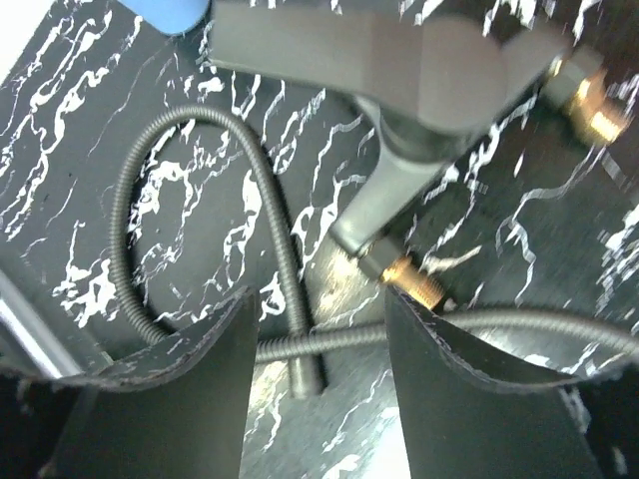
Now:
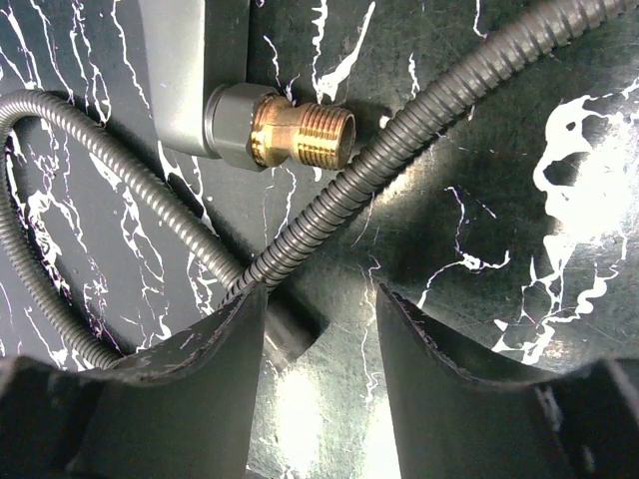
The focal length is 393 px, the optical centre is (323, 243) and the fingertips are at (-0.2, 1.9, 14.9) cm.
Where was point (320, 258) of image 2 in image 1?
[364, 346]
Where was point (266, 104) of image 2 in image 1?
[406, 258]
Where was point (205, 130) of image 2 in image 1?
[364, 245]
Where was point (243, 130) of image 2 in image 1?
[386, 262]
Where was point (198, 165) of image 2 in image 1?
[321, 241]
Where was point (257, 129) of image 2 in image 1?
[393, 266]
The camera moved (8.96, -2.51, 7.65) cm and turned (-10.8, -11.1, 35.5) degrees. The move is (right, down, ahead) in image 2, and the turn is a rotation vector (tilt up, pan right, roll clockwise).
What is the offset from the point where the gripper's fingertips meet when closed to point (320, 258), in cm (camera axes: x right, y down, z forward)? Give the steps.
Same point in image 1: (364, 346)
Lens distortion: small
With the camera's turn undone = (364, 346) rotated by (10.8, 11.1, -35.5) degrees = (469, 210)
Parallax in x = 469 - 320 = 149 px
Pixels from centre = 469 - 323 = 146 px
Depth = (focal length × move right - pixels from centre × move ahead) / parallax = (393 × 8.96 - 146 × 7.65) / 149 = (3521.28 - 1116.9) / 149 = 2404.38 / 149 = 16.1 cm
Right of the camera = (x - centre x) × depth / focal length = (320 - 323) × 16.1 / 393 = -0.1 cm
Down from the camera = (y - centre y) × depth / focal length = (258 - 243) × 16.1 / 393 = 0.6 cm
Offset = (right, down, depth) - fingertips = (-0.1, 0.6, 16.1) - (-0.2, 1.9, 14.9) = (0.1, -1.3, 1.2) cm
If I closed now, would that point be between the fingertips? no
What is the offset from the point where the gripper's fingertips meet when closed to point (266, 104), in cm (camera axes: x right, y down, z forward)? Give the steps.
Same point in image 1: (406, 258)
Lens distortion: small
With the camera's turn undone = (406, 258) rotated by (10.8, 11.1, -35.5) degrees = (457, 107)
Parallax in x = 457 - 266 = 191 px
Pixels from centre = 457 - 323 = 134 px
Depth = (focal length × move right - pixels from centre × move ahead) / parallax = (393 × 8.96 - 134 × 7.65) / 191 = (3521.28 - 1025.1) / 191 = 2496.18 / 191 = 13.1 cm
Right of the camera = (x - centre x) × depth / focal length = (266 - 323) × 13.1 / 393 = -1.9 cm
Down from the camera = (y - centre y) × depth / focal length = (104 - 243) × 13.1 / 393 = -4.6 cm
Offset = (right, down, depth) - fingertips = (-1.9, -4.6, 13.1) - (-0.2, 1.9, 14.9) = (-1.7, -6.5, -1.8) cm
If I closed now, would that point be between the fingertips? no
